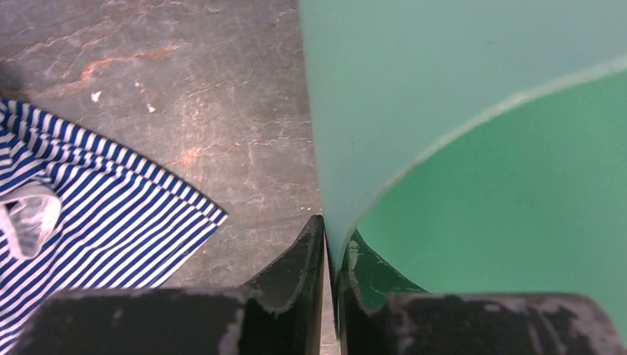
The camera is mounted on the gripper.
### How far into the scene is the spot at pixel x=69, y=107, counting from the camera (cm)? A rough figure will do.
~34 cm.

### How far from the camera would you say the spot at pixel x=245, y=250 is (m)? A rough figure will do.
~0.40 m.

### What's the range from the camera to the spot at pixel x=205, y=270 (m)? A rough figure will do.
~0.40 m.

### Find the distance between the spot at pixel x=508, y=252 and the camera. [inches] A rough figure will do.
~7 in.

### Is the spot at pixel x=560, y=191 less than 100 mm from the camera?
No.

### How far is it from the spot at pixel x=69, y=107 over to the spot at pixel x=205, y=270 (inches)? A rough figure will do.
~8 in.

